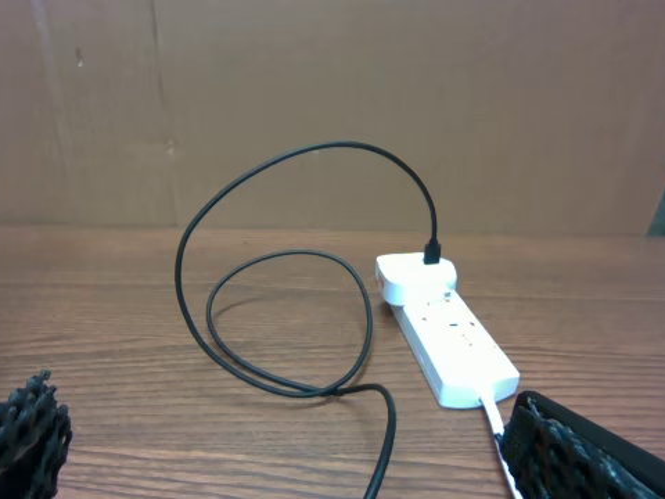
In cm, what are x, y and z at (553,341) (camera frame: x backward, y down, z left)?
(-42.7, 8.4, -19.9)

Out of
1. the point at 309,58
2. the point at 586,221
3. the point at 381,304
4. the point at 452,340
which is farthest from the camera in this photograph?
the point at 586,221

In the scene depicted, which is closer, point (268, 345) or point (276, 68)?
point (268, 345)

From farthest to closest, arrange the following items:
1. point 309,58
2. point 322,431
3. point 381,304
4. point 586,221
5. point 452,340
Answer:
point 586,221
point 309,58
point 381,304
point 452,340
point 322,431

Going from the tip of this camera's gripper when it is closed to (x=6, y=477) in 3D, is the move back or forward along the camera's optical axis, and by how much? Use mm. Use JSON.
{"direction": "back", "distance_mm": 24}

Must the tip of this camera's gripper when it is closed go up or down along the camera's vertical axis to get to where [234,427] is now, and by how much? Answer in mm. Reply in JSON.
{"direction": "down", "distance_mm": 92}

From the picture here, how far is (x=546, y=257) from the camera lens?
586 millimetres

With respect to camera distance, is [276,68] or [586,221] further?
[586,221]

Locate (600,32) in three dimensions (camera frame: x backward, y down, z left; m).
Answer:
(-0.540, -0.249, -0.305)

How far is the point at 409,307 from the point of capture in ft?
1.376

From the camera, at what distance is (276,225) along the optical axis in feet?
2.066

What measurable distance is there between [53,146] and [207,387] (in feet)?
1.398

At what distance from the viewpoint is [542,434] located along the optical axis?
0.087 m

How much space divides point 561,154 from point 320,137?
0.311 m

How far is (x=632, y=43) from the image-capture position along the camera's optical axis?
1.794ft

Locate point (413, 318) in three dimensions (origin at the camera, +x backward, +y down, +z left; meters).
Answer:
(-0.404, 0.060, -0.070)

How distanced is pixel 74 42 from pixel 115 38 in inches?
2.06

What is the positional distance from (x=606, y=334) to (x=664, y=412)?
0.314ft

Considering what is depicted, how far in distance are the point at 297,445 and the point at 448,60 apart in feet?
1.510

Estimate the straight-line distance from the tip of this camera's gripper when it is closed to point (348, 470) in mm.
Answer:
223

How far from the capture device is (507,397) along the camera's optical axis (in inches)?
13.95

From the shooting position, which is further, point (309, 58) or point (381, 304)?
point (309, 58)

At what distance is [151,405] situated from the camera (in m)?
0.326

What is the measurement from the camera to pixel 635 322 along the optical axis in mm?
463

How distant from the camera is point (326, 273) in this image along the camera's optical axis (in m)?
0.519

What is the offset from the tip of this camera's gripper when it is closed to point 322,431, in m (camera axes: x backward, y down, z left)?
(-0.222, 0.094, -0.001)

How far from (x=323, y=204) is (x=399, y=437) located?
363mm
